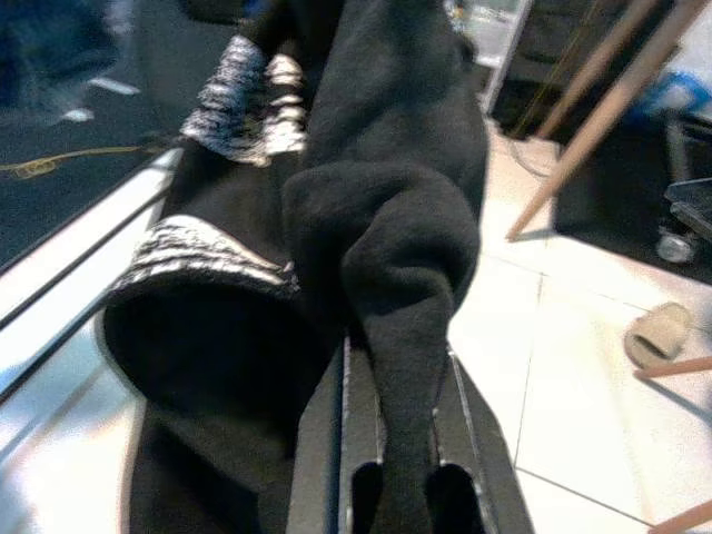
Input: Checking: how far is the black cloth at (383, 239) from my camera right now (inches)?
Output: 3.2 in.
